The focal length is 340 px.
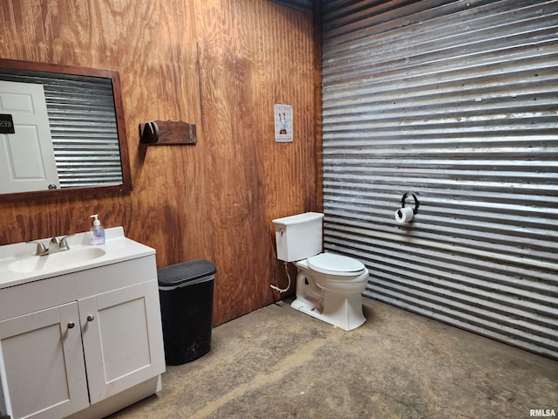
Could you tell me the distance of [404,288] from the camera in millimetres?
2904

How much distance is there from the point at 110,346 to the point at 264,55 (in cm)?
238

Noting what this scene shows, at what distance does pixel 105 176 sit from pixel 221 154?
0.86m

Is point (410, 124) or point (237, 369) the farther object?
point (410, 124)

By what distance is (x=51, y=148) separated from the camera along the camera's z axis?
1.96 meters

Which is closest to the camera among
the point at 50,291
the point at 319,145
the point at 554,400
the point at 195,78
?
the point at 50,291

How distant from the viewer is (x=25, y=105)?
1.86 meters

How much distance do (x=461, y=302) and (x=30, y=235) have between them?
2883mm

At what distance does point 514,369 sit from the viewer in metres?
2.12

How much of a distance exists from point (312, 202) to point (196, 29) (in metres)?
1.81

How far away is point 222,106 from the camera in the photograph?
2.63m

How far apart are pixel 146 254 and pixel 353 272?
147cm

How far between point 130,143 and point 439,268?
2418 millimetres

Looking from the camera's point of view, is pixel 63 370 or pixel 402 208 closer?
pixel 63 370

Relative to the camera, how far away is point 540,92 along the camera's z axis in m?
2.07

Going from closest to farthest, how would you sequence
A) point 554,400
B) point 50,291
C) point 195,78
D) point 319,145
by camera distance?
point 50,291 → point 554,400 → point 195,78 → point 319,145

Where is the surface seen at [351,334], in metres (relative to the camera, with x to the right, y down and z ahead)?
(0.55, 0.94, 2.58)

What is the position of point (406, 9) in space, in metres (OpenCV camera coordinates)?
(0.97, -1.52, 2.61)

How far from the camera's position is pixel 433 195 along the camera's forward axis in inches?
103

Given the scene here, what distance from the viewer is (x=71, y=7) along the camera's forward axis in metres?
1.93

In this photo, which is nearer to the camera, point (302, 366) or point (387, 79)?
point (302, 366)

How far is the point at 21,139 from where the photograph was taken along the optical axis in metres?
1.86

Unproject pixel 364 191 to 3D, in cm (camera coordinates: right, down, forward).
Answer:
(77, -16, 309)
